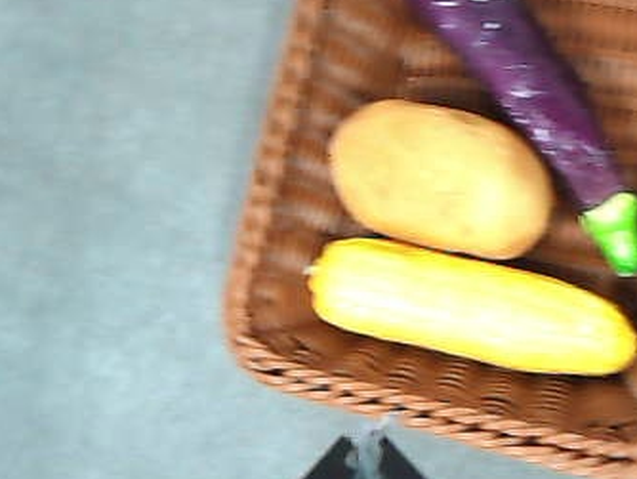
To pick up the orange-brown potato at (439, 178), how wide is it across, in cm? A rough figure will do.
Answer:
5 cm
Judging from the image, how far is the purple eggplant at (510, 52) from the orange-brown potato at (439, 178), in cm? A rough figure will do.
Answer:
6 cm
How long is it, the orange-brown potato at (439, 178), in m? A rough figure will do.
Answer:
0.09 m
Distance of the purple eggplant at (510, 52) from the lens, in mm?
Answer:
335 mm
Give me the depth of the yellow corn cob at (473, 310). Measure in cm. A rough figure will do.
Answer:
33 cm
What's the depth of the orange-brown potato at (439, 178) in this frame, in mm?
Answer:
320 mm
